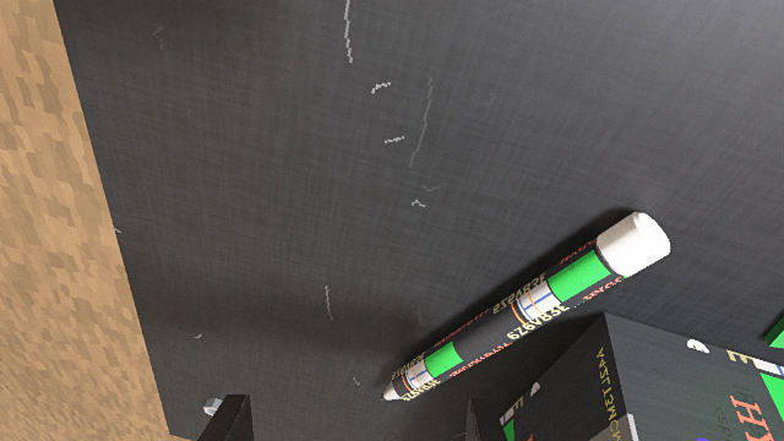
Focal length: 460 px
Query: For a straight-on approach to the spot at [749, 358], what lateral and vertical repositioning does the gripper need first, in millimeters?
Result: right by 121 / up by 11
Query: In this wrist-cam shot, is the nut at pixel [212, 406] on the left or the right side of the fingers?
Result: left
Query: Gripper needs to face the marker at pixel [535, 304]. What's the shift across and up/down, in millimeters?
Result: right by 50 / up by 34
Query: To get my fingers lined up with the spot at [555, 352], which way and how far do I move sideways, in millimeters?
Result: right by 66
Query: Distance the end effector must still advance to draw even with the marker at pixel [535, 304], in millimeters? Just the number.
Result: 11
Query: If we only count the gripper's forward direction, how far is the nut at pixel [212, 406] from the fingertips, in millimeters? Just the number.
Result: 83
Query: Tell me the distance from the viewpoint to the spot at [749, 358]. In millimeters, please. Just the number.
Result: 143
